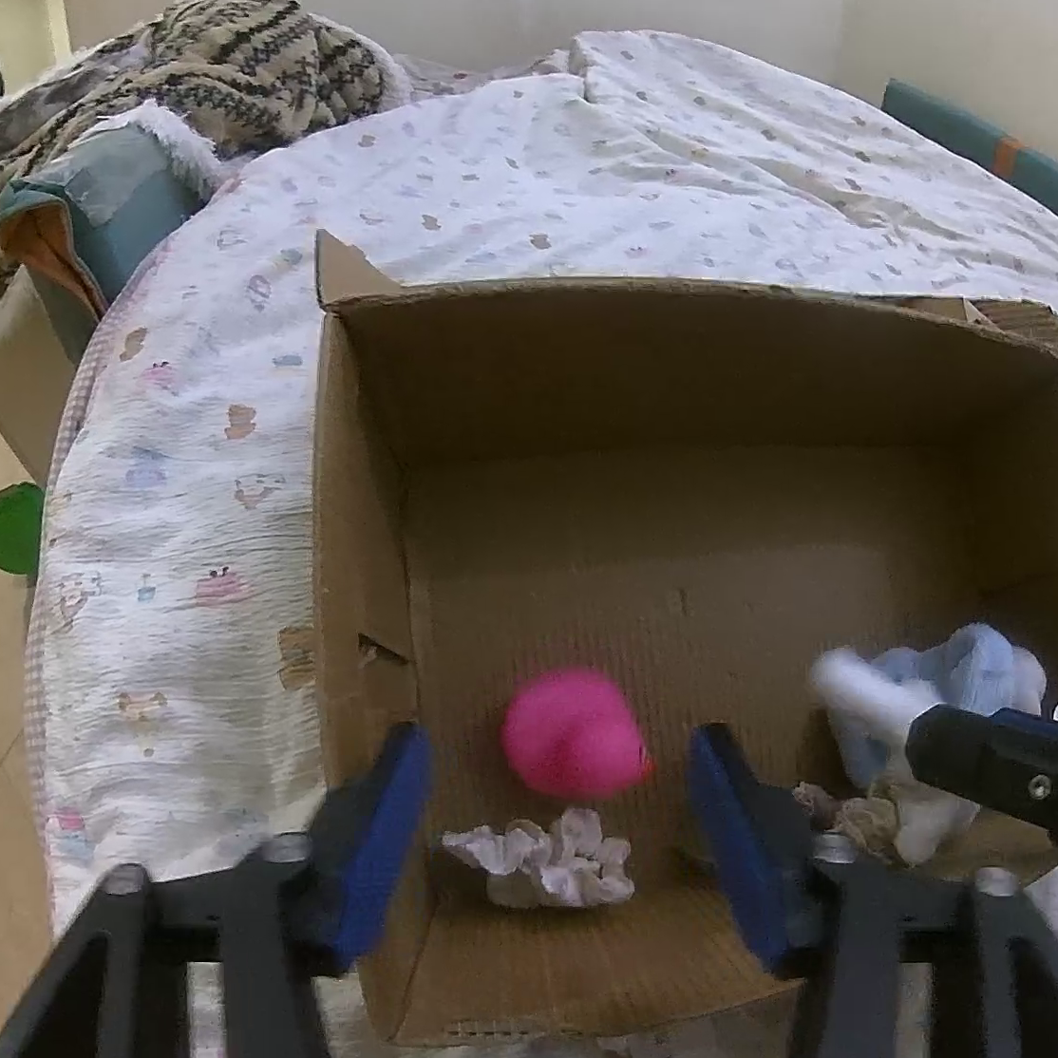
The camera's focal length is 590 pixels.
> For a 2 cm opening, is the pink toy narrow enough?
Nope.
> Please report the distance between the lens and the cardboard box located at (686, 489).
I'd estimate 23.6 cm.
> Q: distance between the cardboard box located at (686, 489) and the pink toy located at (569, 738)?
Looks like 11.4 cm.
